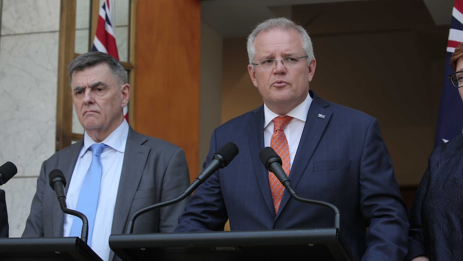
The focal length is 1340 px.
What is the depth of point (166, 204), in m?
4.391
